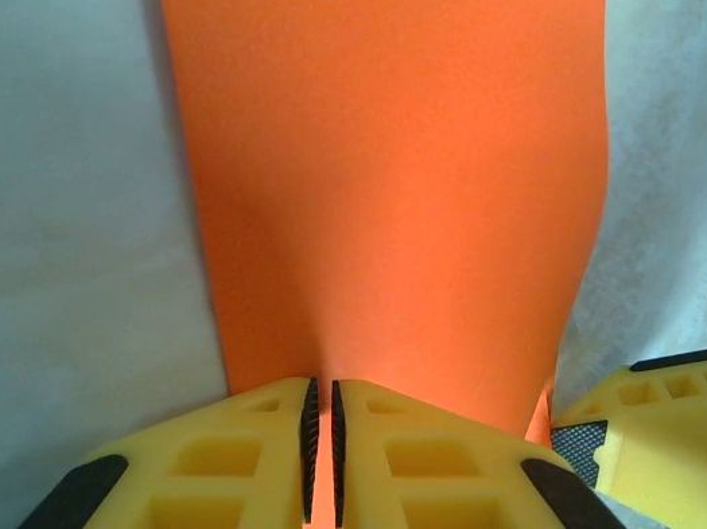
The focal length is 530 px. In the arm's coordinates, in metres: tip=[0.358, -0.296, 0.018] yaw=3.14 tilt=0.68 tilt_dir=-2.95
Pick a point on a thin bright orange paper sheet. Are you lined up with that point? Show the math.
Thin bright orange paper sheet: pixel (387, 45)
Going straight down, the gripper lands at: (313, 394)
Error right in the image ~ 0.013 m
Error up in the image ~ 0.061 m
Image right, in the arm's axes = (cos(yaw), sin(yaw)) = (cos(3.14), sin(3.14)) = (-1.000, 0.002)
Image up, in the arm's axes = (-sin(yaw), cos(yaw)) = (-0.002, -1.000)
Move = error right * image right + error up * image up = 0.013 * (-1.000, 0.002) + 0.061 * (-0.002, -1.000) = (-0.013, -0.061) m
Goal = tip + move = (0.358, -0.296) + (-0.013, -0.061) = (0.345, -0.357) m
Length of the move = sqrt((-0.013)**2 + (-0.061)**2) = 0.062 m
Lined up (within 0.02 m)? 0.062 >= 0.02, so no
